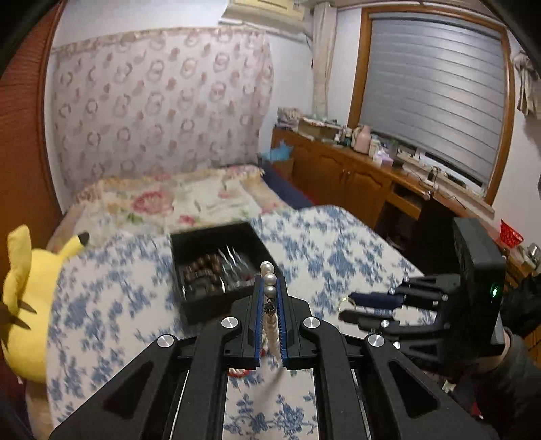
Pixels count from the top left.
Q: Estimate the distance that separates the point at <94, 237> and the point at <419, 202>.
A) 180.5 cm
B) 397.0 cm
C) 267.7 cm
A: A
Q: Is it the case that the point at <410, 296> lies farther from the camera than the point at <94, 237>?
A) Yes
B) No
A: B
Q: How far does the point at <291, 332> lie from the point of view of this shot?
A) 4.1 cm
B) 14.9 cm
C) 7.9 cm
A: C
Q: At what distance from the camera does the point at <352, 127> appear?
A) 82.9 cm
B) 177.8 cm
C) 18.0 cm
D) 38.6 cm
A: B
Q: I'd like the distance from the camera to the point at <419, 202>.
A) 110.5 cm
B) 210.9 cm
A: A
